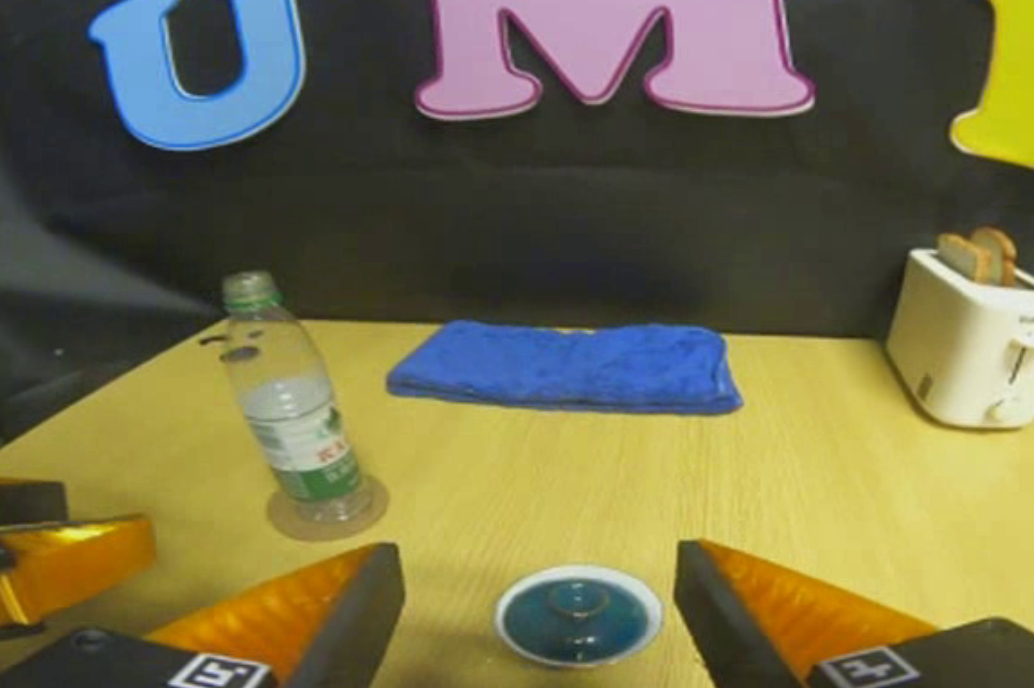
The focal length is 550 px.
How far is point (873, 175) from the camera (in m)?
0.396
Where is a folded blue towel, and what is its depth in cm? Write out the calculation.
Location: (567, 369)
Opposite edges: (398, 363), (731, 372)
Size in pixels = sqrt((731 - 398)**2 + (372 - 363)**2) = 333 px
Actual size ~ 33.9 cm
Distance = focal length * actual size / size in pixels = 550 * 33.9 / 333 = 56.0 cm
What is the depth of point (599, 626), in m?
0.253
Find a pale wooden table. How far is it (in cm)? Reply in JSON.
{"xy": [909, 496], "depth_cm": 33.7}
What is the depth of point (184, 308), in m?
0.660
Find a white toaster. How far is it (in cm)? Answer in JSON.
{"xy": [980, 354], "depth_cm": 34.9}
